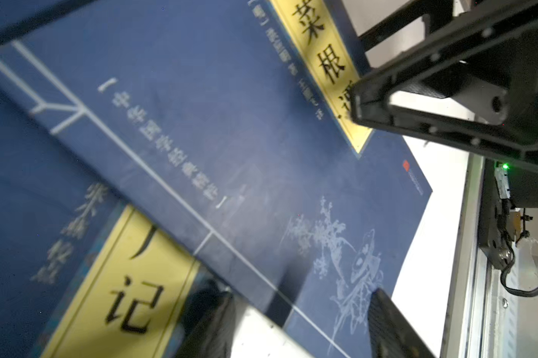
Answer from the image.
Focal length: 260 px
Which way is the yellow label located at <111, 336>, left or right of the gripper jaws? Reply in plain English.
Left, as far as I can tell.
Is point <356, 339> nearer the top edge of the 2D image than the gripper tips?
No.
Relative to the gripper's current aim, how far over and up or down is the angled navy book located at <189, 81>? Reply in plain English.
You'd go 4 cm to the left and 7 cm up.
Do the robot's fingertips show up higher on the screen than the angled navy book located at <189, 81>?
No.
